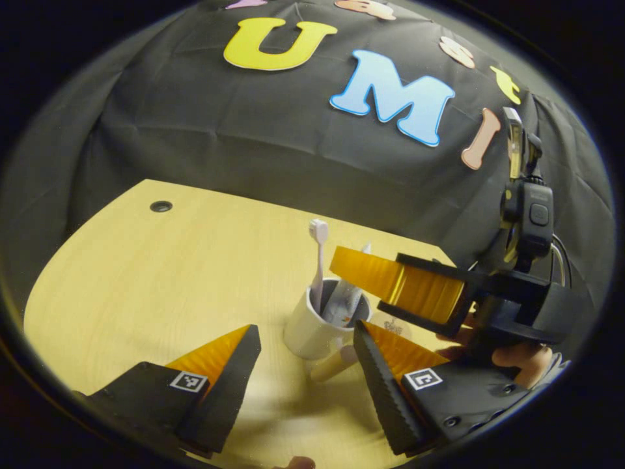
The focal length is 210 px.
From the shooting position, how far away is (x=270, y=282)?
343 mm

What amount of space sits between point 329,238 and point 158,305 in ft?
1.453

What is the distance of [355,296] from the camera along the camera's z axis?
7.62 inches

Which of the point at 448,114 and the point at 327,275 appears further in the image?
the point at 448,114

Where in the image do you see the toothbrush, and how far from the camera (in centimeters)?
(320,232), 18.2 centimeters

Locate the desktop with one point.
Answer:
(157, 286)

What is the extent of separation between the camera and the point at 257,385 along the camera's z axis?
175mm

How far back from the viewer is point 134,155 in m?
0.468

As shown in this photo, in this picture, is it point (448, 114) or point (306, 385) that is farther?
point (448, 114)

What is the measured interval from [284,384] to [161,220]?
16.95 inches

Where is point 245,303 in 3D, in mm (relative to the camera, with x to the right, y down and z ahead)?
(-99, 117, 285)

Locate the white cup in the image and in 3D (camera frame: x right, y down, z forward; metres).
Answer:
[310, 329], at (-0.001, 0.116, 0.204)

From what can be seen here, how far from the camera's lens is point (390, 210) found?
0.729 m

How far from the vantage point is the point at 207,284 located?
0.286 m

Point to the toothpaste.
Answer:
(347, 293)

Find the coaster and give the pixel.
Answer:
(398, 324)

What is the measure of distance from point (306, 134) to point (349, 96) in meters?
0.199

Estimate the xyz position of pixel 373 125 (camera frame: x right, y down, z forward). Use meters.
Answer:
(0.194, -0.386, 0.550)

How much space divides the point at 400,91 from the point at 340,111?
23.7cm

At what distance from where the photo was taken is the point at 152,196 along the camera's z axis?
1.451 feet

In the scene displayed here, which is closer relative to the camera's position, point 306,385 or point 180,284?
point 306,385

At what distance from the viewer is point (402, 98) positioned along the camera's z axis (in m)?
0.495
